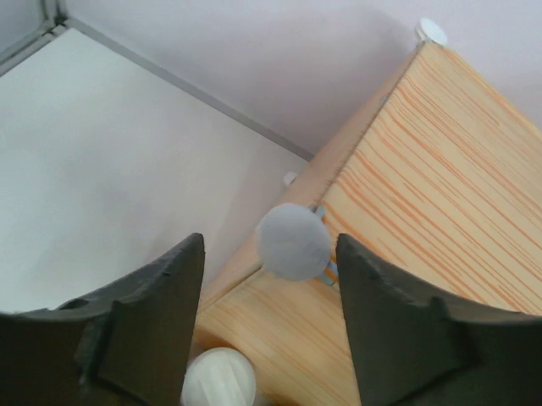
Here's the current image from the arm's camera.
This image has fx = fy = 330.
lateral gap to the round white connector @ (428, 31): 15.9 cm to the right
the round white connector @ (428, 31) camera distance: 33.0 cm
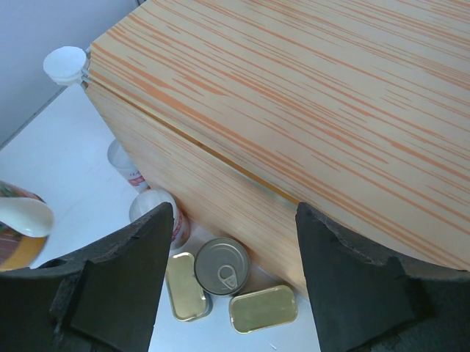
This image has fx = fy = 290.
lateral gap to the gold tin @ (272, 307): 5.1 cm to the right
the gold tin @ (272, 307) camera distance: 40.5 cm
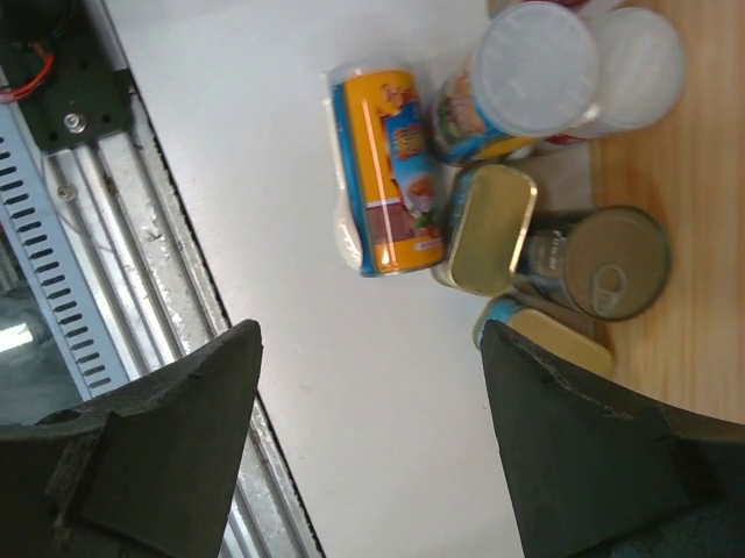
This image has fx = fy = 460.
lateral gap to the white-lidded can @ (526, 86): 8.0 cm to the right
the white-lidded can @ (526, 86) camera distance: 23.1 cm
